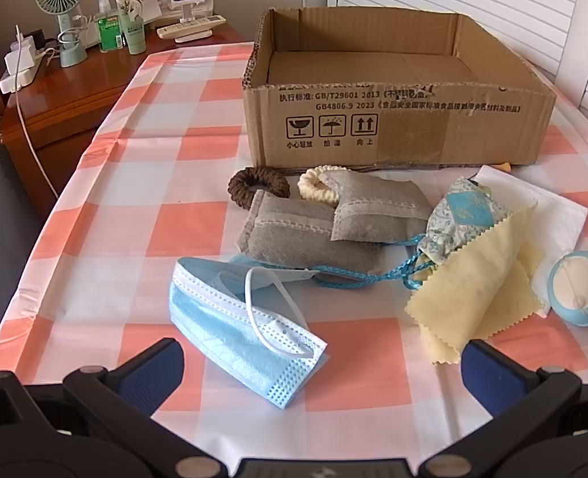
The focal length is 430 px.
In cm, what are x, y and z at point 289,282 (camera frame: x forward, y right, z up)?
(26.7, -0.3, -2.7)

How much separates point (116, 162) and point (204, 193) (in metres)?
0.106

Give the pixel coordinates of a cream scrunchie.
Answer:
(320, 187)

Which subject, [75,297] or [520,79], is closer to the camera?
[75,297]

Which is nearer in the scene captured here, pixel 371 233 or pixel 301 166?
pixel 371 233

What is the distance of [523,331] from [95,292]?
279mm

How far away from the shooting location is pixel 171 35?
0.731 m

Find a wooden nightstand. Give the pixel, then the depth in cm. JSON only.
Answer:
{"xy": [60, 98], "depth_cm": 62.2}

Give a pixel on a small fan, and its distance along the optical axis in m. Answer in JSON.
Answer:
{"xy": [61, 15], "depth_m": 0.669}

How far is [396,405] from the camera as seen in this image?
20.5 centimetres

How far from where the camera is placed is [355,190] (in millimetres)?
279

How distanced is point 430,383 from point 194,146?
28.8 cm

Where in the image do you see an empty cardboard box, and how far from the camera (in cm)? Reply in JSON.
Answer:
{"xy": [403, 127], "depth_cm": 31.4}

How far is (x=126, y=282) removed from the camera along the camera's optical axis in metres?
0.275

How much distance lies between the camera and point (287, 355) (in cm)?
19.9

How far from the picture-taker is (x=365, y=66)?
469 mm

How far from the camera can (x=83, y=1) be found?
2.648ft

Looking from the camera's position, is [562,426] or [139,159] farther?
[139,159]

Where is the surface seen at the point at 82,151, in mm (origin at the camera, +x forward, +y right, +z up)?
(663, -368, 150)

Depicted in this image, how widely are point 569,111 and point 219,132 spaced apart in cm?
40.4

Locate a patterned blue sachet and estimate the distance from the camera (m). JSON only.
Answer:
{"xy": [463, 215], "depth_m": 0.248}

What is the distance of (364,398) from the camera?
210 mm

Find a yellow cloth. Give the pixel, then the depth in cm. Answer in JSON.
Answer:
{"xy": [477, 293], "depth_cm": 21.6}
